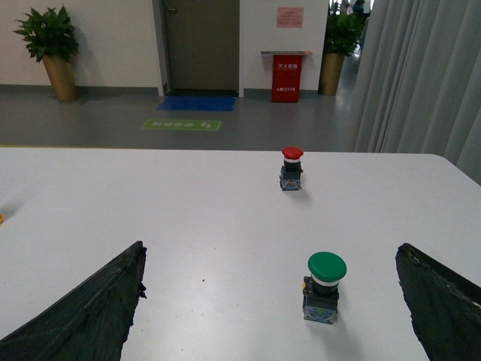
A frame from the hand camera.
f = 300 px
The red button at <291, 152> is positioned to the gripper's right.
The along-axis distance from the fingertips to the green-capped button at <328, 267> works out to 13.1 centimeters.
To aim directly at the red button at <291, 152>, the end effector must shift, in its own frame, down.
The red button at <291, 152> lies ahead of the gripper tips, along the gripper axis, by 40.8 centimeters.
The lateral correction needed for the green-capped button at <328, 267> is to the right.
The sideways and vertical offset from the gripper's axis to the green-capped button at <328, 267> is 7.4 centimeters right and 14.1 centimeters down.
